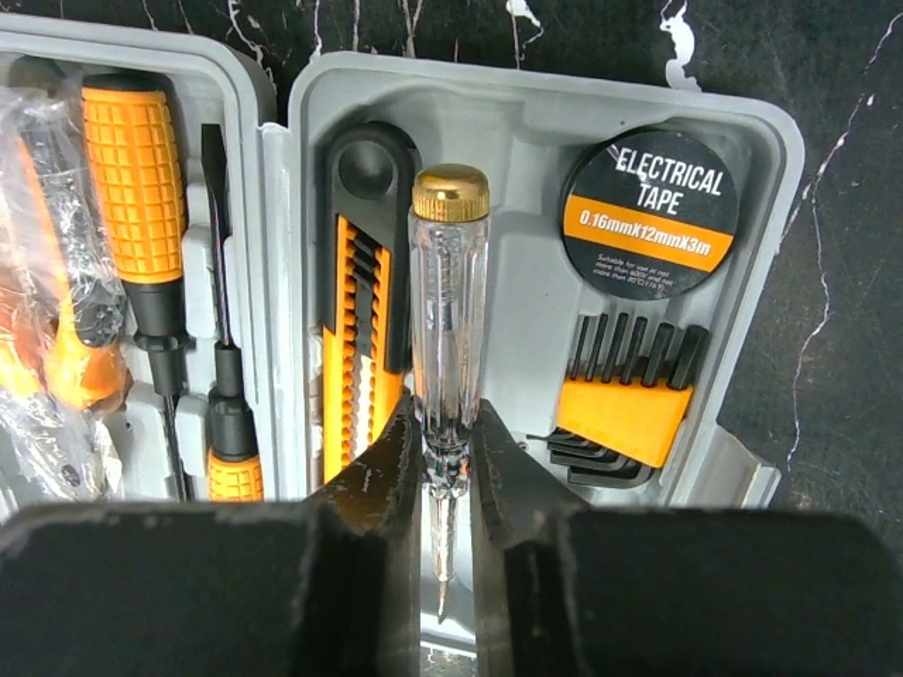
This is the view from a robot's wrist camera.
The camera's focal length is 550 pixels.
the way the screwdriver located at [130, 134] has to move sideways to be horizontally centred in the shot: right.
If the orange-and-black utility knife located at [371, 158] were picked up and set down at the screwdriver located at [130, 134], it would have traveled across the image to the left.
